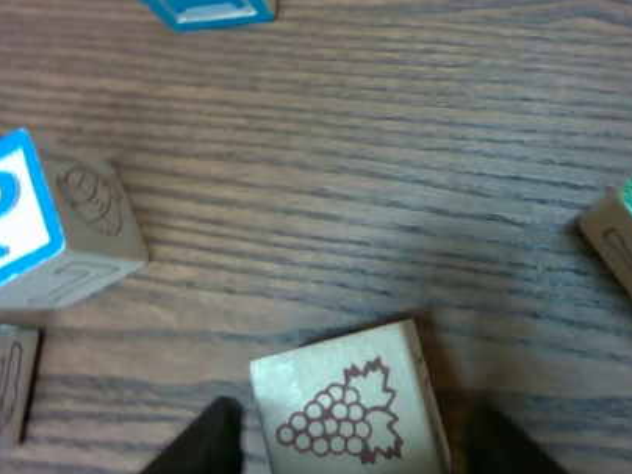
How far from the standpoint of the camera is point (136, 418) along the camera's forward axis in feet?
0.424

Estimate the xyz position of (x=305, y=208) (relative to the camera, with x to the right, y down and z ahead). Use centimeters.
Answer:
(-0.2, -0.7, 12.6)

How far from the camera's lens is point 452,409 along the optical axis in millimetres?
109

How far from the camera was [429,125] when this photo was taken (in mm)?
120

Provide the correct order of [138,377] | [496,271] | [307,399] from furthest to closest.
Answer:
[138,377] → [496,271] → [307,399]

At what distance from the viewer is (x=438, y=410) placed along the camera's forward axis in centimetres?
10.9

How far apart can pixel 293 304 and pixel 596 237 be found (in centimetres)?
6.9

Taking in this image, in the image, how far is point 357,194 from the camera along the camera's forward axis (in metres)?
0.123

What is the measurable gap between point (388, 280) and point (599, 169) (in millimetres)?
54

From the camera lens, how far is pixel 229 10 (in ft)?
0.431

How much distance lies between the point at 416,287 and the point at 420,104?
0.146 feet

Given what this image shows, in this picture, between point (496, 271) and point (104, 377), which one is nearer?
point (496, 271)

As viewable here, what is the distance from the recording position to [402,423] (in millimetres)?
83

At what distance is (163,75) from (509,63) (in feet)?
0.299

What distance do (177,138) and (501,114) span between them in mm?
83

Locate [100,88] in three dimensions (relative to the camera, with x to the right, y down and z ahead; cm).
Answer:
(-6.0, -4.2, 14.9)

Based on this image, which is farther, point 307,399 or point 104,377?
point 104,377

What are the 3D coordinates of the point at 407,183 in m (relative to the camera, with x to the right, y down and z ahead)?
(0.022, -0.013, 0.120)

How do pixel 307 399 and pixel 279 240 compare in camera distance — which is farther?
pixel 279 240

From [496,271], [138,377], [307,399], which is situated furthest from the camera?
[138,377]

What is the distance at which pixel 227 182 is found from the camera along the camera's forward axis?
0.132 metres

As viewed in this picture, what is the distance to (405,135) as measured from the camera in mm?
122

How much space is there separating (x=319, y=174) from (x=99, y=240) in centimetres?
5.2
